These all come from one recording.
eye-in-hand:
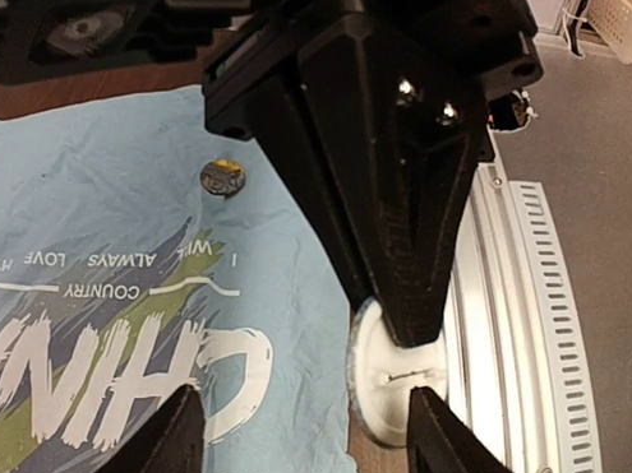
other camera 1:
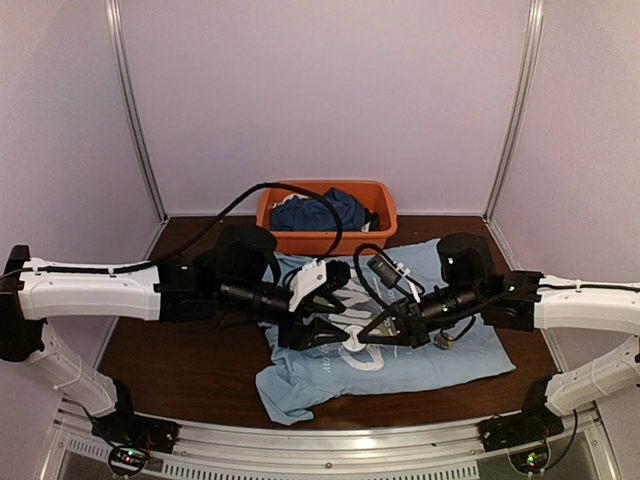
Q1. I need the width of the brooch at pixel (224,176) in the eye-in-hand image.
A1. 0.04 meters

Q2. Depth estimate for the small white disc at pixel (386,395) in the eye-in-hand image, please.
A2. 0.09 meters

